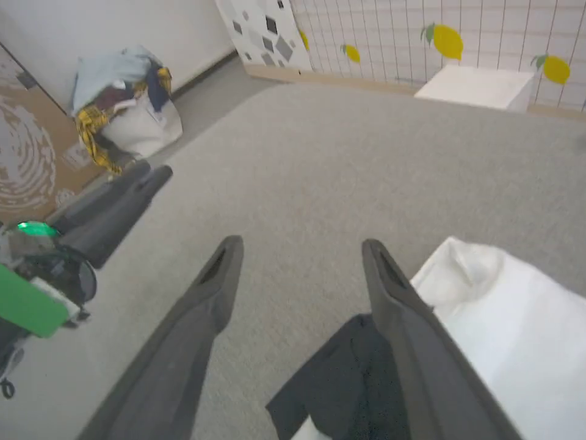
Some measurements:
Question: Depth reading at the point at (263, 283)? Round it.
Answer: Approximately 26 cm.

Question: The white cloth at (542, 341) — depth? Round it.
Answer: Approximately 16 cm.

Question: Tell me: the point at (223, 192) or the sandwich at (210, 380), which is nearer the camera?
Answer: Sandwich not visible.

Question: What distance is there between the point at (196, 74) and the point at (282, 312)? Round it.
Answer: Approximately 201 cm.

